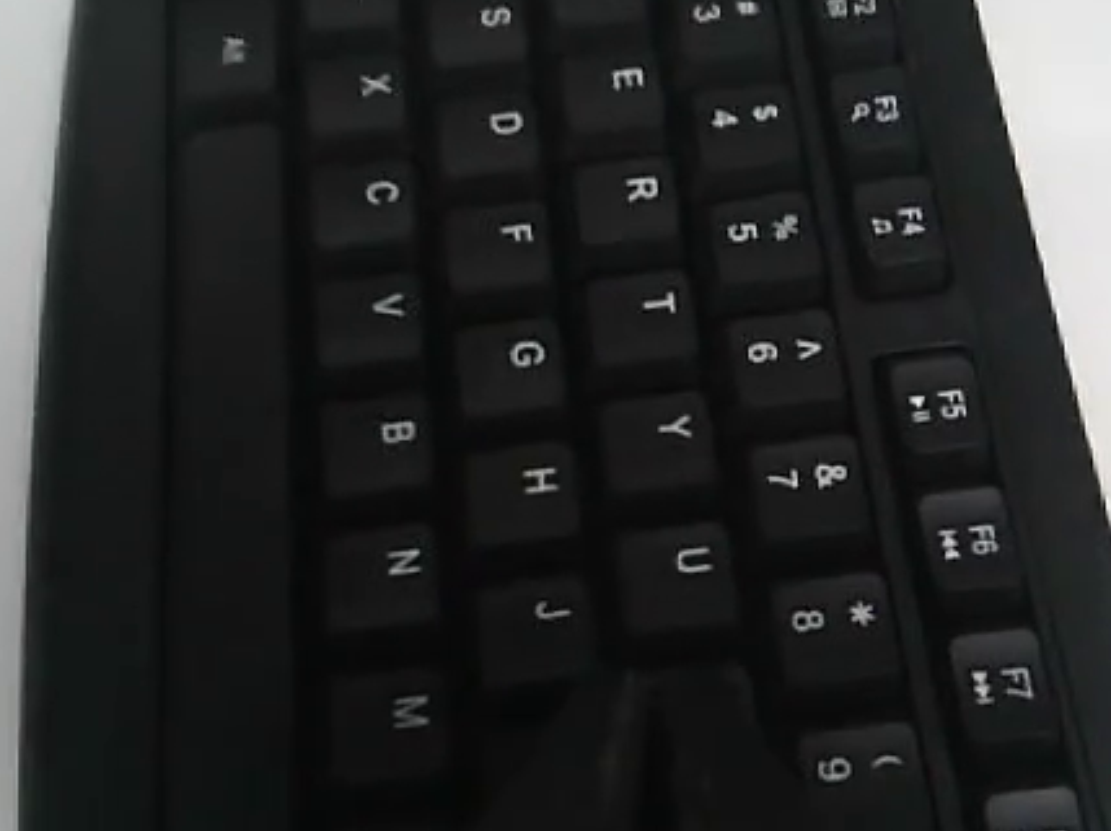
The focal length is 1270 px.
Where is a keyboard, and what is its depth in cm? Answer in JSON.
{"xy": [547, 306], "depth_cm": 18.1}
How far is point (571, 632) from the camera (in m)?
0.16
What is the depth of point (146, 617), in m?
0.17
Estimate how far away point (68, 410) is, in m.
0.18
